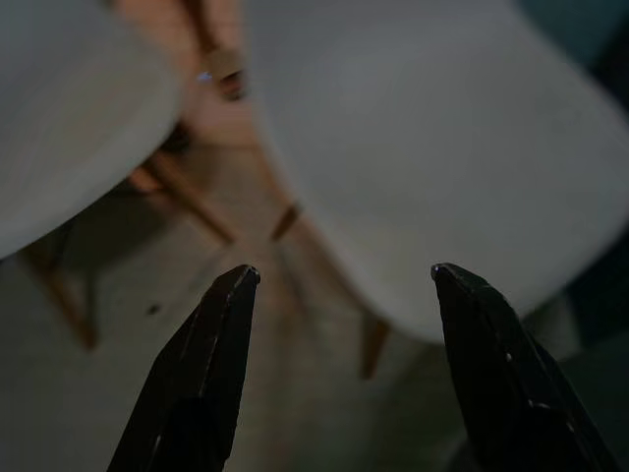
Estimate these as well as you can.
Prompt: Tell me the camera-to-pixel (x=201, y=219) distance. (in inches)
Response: About 31in.

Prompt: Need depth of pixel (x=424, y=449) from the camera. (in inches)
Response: I'd estimate 29in.

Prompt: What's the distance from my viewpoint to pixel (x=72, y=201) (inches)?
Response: The depth is 18in.

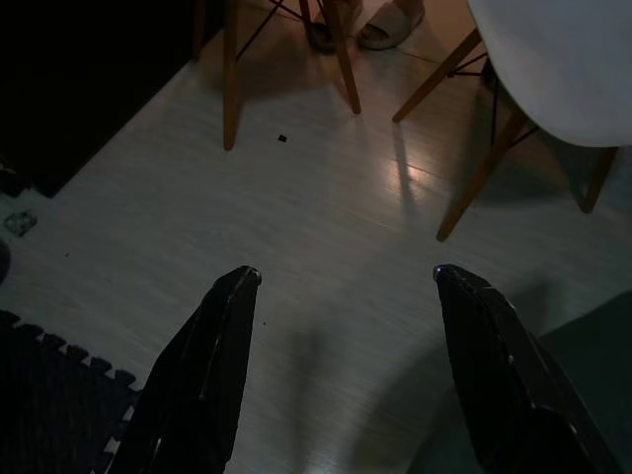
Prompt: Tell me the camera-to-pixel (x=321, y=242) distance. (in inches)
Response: About 35in.

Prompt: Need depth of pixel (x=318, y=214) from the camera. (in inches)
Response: I'd estimate 36in.

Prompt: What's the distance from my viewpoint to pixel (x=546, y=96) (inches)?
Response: The depth is 21in.

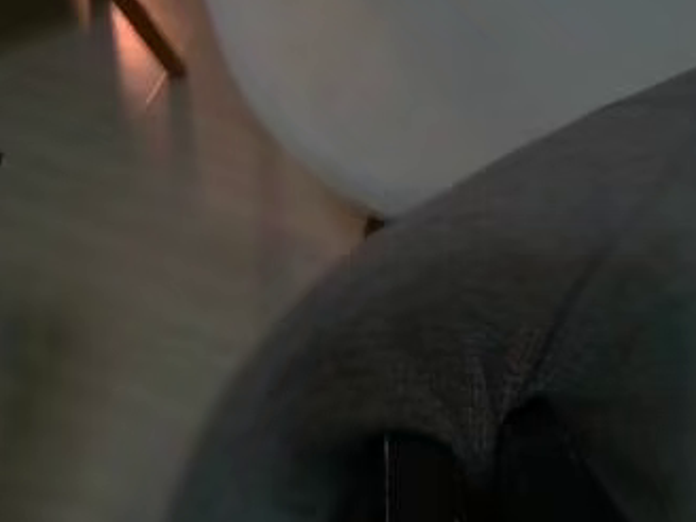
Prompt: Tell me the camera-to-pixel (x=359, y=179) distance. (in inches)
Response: About 17in.

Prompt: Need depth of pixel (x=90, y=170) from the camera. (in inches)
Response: I'd estimate 36in.

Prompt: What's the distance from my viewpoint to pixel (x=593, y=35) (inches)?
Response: The depth is 18in.

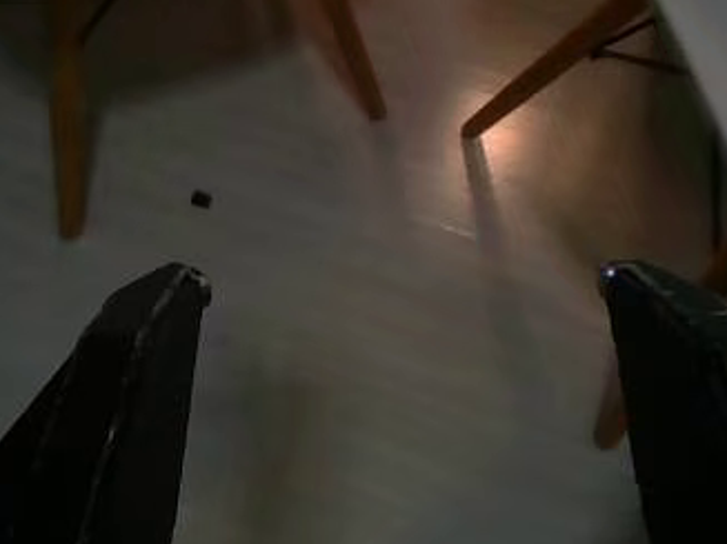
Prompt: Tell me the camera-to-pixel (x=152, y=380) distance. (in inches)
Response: About 3in.

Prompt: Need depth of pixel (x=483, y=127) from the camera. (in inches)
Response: I'd estimate 37in.

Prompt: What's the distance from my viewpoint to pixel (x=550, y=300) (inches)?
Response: The depth is 35in.

